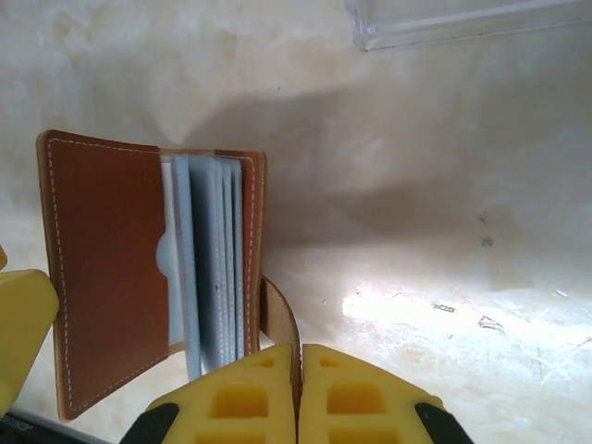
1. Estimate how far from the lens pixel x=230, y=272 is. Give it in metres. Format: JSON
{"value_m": 0.121}
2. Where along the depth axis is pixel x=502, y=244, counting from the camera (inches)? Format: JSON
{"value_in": 5.1}
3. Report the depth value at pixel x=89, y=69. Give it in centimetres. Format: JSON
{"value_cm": 19.5}
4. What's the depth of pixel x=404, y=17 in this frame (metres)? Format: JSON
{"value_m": 0.130}
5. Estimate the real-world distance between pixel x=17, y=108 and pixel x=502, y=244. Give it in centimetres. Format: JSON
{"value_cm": 27.8}
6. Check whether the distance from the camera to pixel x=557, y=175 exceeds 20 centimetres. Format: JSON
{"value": false}
